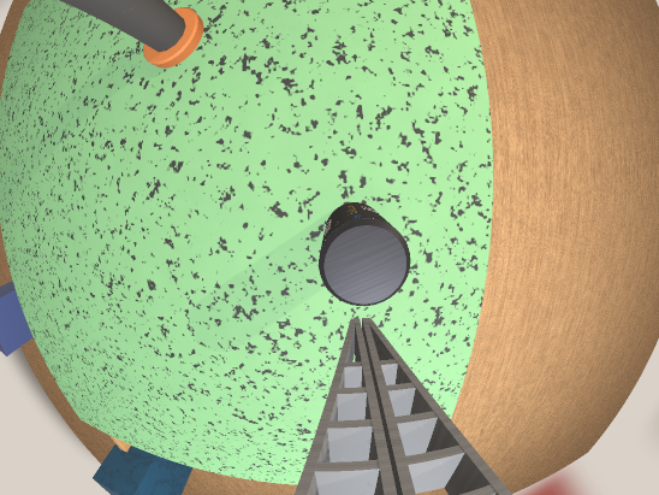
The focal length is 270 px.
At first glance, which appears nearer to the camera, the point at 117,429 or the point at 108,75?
the point at 108,75

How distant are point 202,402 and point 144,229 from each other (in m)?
0.32

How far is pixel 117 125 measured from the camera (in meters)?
0.27

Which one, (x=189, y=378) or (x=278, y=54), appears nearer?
(x=278, y=54)

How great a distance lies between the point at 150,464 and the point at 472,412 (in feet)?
8.34

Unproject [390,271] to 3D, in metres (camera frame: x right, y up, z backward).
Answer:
(0.043, -0.017, -0.182)

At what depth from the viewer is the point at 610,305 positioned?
4.025 feet

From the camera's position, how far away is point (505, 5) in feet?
2.52

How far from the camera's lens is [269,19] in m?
0.23

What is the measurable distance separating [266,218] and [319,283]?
0.326ft

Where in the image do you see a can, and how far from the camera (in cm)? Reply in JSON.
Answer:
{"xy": [362, 255], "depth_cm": 18.0}

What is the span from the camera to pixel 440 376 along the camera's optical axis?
0.36 metres

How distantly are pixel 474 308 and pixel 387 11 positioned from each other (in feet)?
1.33

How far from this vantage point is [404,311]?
32.5 centimetres

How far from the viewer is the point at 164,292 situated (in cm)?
33.0

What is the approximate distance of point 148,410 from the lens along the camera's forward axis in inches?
16.33

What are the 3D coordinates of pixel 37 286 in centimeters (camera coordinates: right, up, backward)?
(-69.9, -10.0, -35.1)

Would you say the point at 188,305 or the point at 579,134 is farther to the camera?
the point at 579,134
